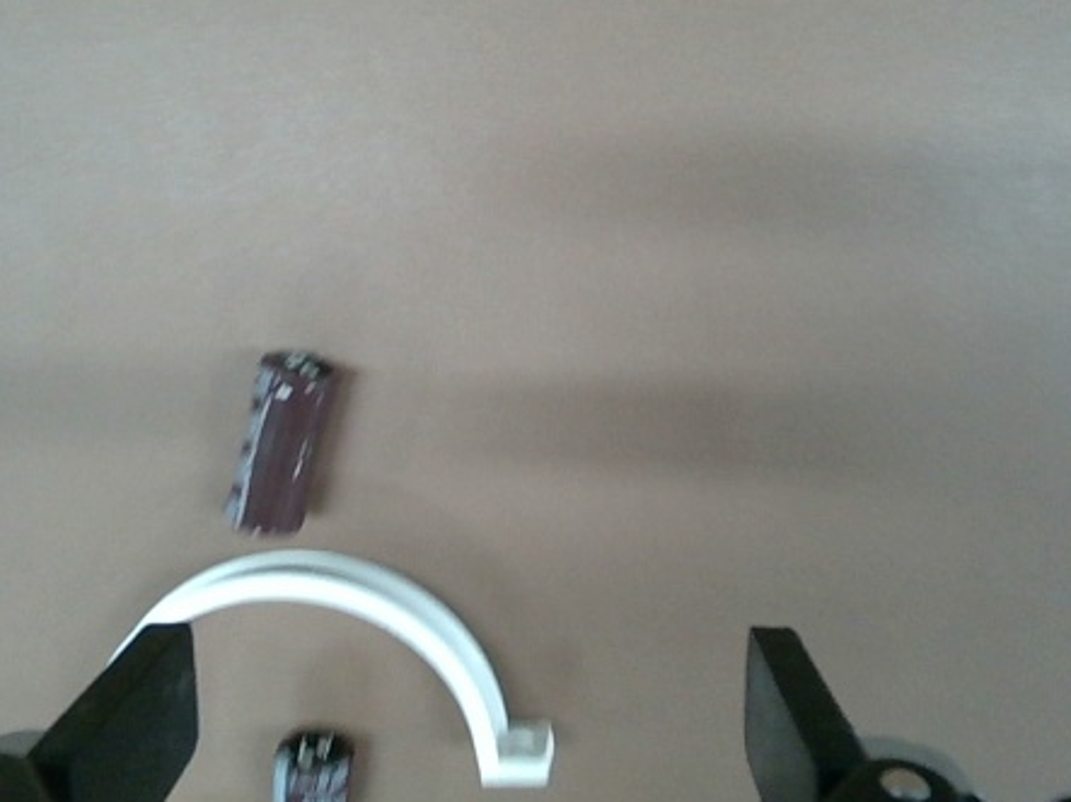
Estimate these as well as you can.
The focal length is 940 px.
Question: From this photo, how wide is the brown electrolytic capacitor located at (293, 392)? Roughly is fine.
Answer: ~1 inch

Question: Give an estimate of the overall length of the brown electrolytic capacitor located at (293, 392). Roughly is fine.
Answer: ~3 inches

Question: At what distance from the camera does the brown electrolytic capacitor located at (293, 392) appear? Roughly is fine.
Answer: ~13 inches

Question: Distance between the white curved plastic clamp located at (513, 750) and the brown electrolytic capacitor located at (293, 392) please
Roughly is fine.
Answer: ~6 inches

